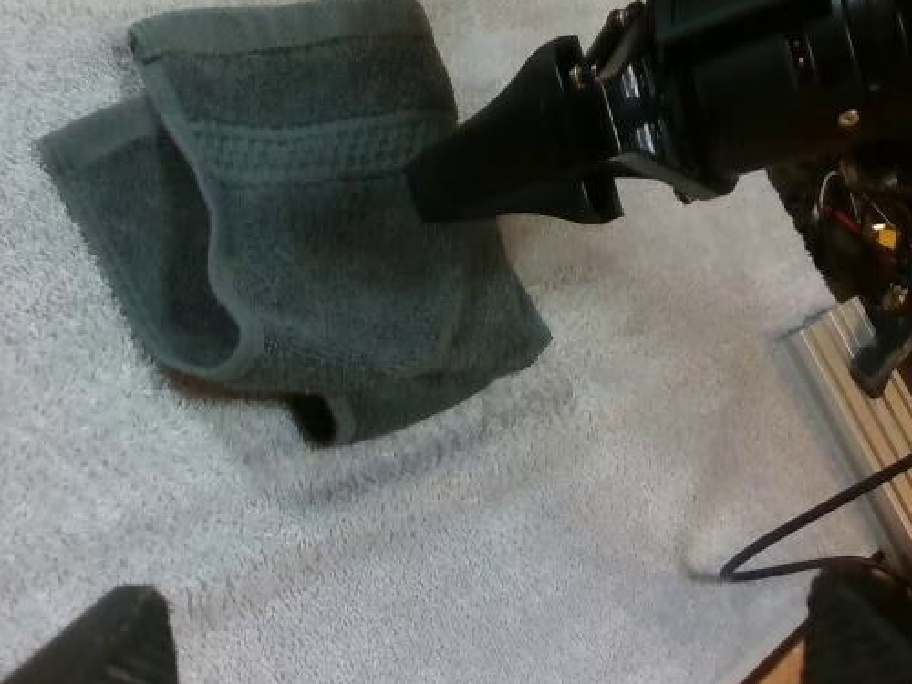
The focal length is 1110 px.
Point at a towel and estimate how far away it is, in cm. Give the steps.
Pixel: (238, 197)
Endpoints: (204, 9), (369, 436)
Span in the image = sqrt((369 - 204)^2 + (436 - 9)^2) = 458 px
Physical span: about 17.1 cm
Distance from the camera = focal length * physical span / span in the image = 1110 * 17.1 / 458 = 41.4 cm
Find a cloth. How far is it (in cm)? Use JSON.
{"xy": [462, 601], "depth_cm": 41.7}
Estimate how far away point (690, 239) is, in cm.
60.5
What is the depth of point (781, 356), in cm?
61.7
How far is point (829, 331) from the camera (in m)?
0.630
